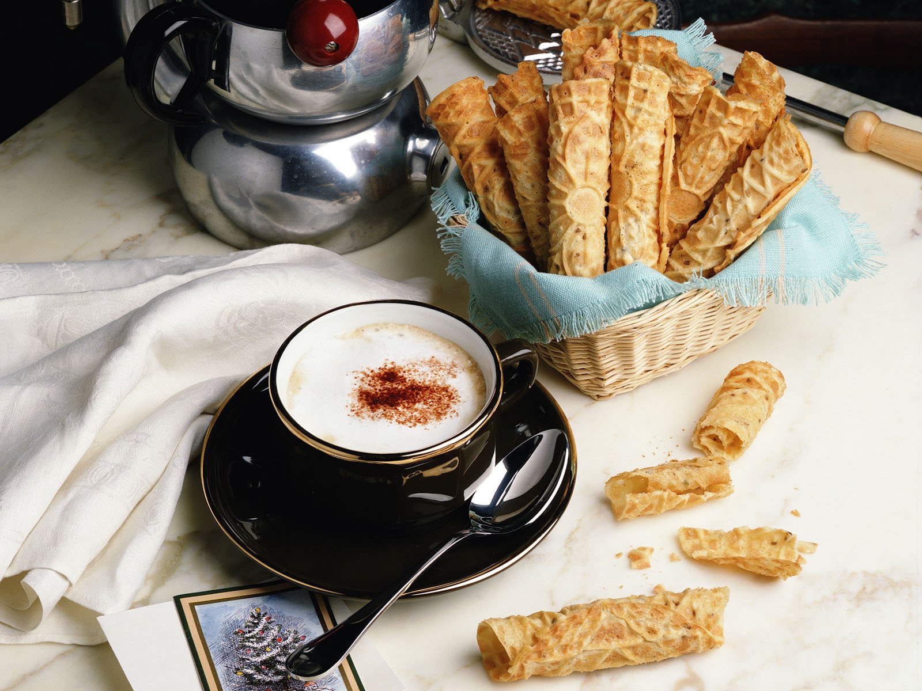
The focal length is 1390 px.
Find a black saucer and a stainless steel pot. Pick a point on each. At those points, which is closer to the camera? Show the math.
Black saucer: at (329, 546), depth ~ 57.6 cm
Stainless steel pot: at (307, 173), depth ~ 72.4 cm
Depths: 57.6 < 72.4
Closer to the camera: black saucer
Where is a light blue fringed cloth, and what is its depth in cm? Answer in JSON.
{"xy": [601, 299], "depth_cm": 62.4}
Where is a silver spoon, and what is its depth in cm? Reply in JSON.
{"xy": [487, 518], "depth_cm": 58.2}
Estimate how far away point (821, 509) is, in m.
0.630
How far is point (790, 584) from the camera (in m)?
0.598
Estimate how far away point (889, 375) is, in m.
0.698
